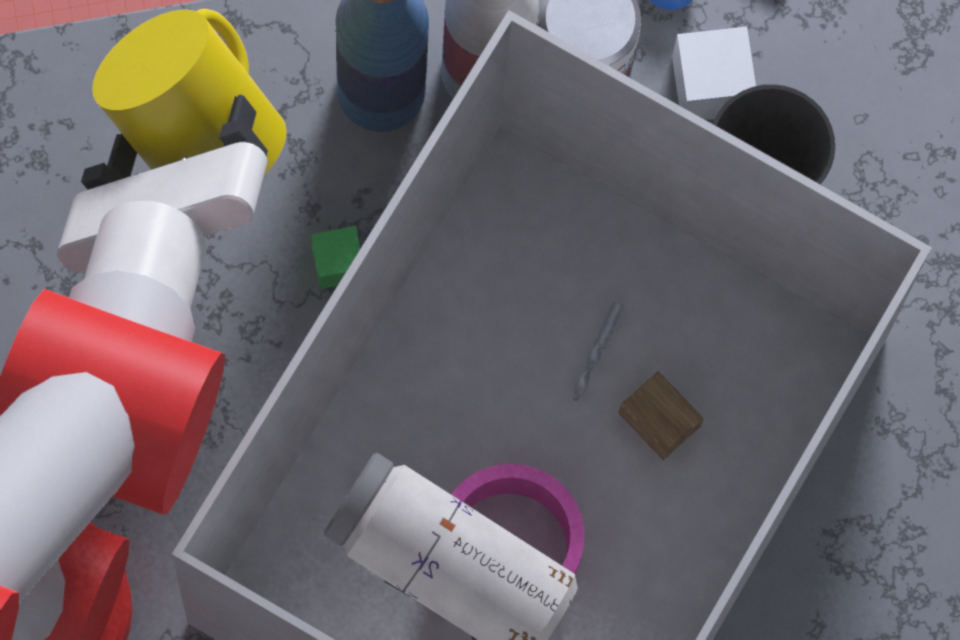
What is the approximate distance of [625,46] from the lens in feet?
8.426

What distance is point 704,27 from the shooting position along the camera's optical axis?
2.702 meters

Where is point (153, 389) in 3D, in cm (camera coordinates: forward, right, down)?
(230.3, -18.9, 4.0)

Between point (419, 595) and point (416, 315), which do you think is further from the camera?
point (416, 315)

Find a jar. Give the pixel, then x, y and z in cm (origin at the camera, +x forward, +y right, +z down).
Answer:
(449, 556), at (242.3, -1.9, 14.4)

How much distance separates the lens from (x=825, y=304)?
2.634 metres

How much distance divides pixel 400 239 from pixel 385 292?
7.3 cm

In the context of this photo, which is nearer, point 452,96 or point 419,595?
point 419,595

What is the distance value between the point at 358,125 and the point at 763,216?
0.302 metres

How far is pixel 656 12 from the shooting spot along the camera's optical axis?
8.870 ft

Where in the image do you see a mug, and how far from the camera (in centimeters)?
[181,88], 246.2 centimeters

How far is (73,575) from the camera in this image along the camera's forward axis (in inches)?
96.35

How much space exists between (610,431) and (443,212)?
0.183 metres

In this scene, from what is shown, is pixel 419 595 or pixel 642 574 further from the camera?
pixel 642 574

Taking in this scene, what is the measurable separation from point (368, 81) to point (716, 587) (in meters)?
0.400

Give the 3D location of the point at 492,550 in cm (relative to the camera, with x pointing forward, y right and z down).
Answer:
(243.0, 0.8, 14.1)

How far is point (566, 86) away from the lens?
2.523 m

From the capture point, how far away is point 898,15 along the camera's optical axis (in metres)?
2.708

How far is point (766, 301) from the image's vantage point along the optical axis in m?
2.649
